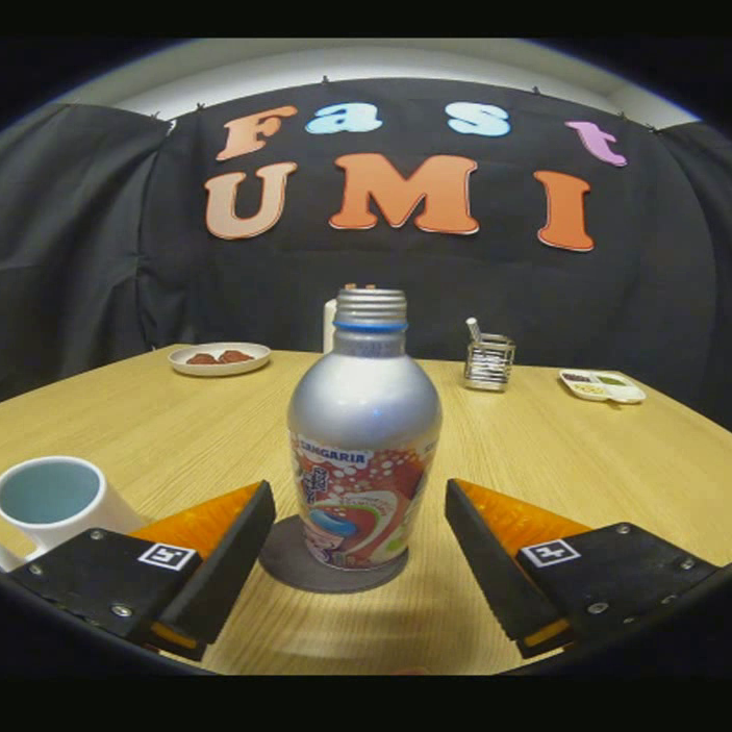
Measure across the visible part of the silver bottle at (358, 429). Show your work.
Actual size ≈ 5.4 cm
Edges: (287, 419), (437, 440)
Size in pixels = sqrt((437 - 287)^2 + (440 - 419)^2) = 151 px
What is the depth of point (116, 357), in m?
1.005
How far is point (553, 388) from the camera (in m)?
0.539
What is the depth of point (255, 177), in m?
0.781
